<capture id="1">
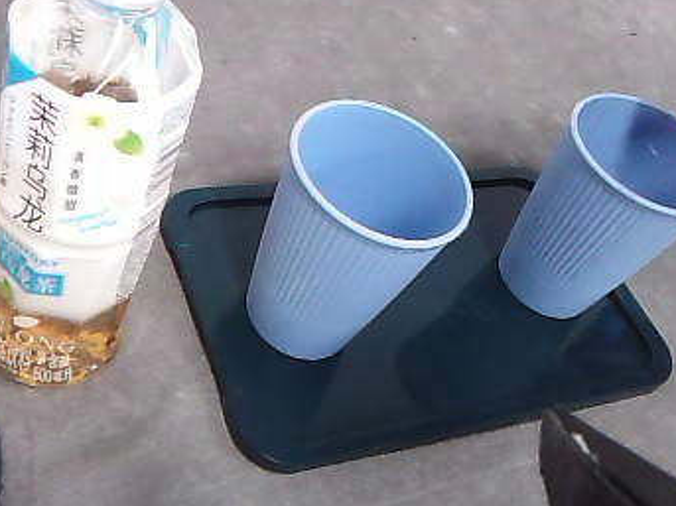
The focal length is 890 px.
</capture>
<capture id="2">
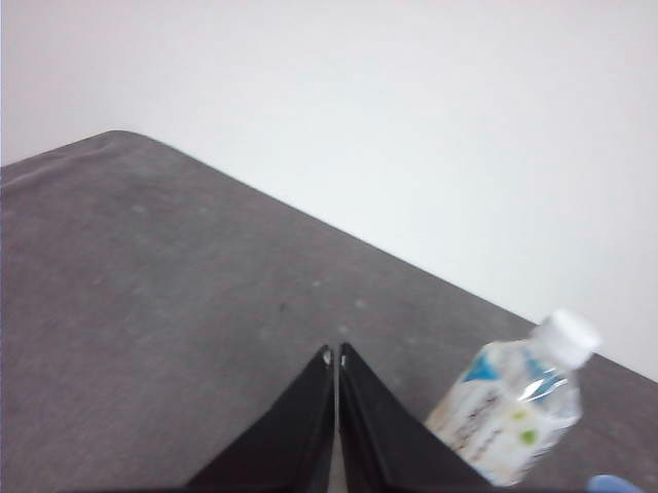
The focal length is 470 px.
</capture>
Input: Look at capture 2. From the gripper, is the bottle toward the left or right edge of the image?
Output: right
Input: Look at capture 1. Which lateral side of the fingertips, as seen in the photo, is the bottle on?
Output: left
